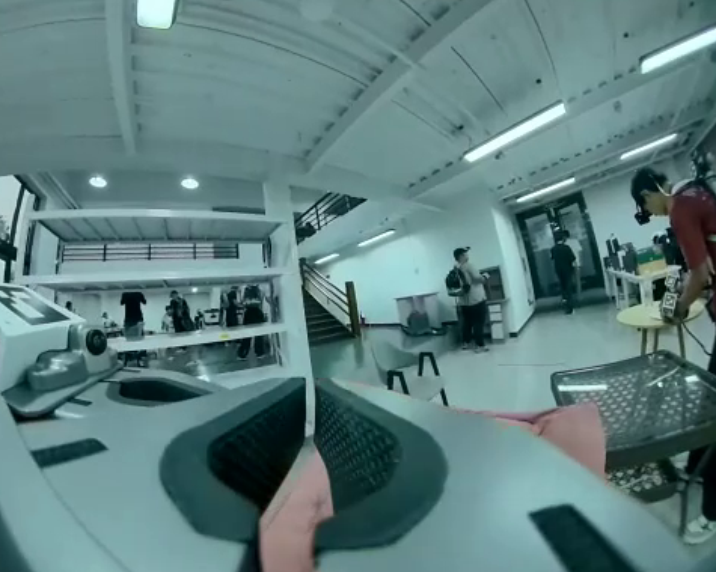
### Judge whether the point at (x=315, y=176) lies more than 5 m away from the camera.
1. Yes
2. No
2.

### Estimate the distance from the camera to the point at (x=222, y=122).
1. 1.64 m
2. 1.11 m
1.

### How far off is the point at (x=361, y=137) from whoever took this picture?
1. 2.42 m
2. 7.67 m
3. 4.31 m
1.

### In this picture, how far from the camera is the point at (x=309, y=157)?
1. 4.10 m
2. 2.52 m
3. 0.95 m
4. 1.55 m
2.

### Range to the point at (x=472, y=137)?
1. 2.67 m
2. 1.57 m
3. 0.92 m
1.

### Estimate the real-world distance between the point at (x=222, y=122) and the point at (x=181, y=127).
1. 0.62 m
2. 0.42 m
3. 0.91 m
2.

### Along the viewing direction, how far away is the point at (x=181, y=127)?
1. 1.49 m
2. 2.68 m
1.

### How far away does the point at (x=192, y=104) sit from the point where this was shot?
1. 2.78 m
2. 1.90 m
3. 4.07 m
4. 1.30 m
4.

